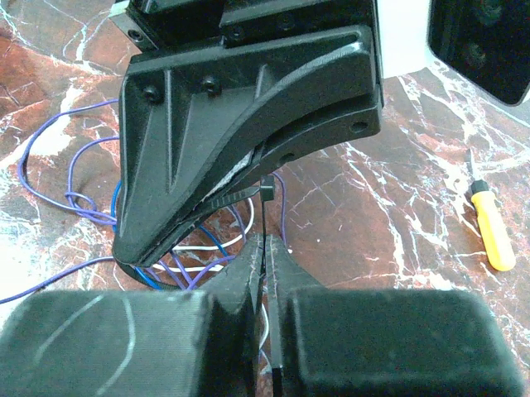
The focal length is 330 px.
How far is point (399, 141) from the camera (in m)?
0.324
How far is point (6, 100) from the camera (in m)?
0.212
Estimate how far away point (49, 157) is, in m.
0.199
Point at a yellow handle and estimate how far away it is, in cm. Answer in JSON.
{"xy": [499, 251], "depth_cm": 26.4}
